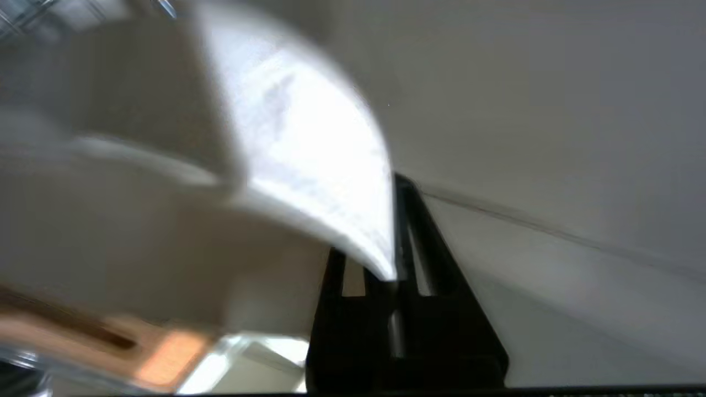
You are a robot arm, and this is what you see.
* **distance camera to the spot at column 590, row 43:** 17.3 cm.
* **Euclidean the spot at column 611, row 37–the spot at column 590, row 43:** 0.9 cm.
* **measured depth of the spot at column 611, row 37:** 16.9 cm.
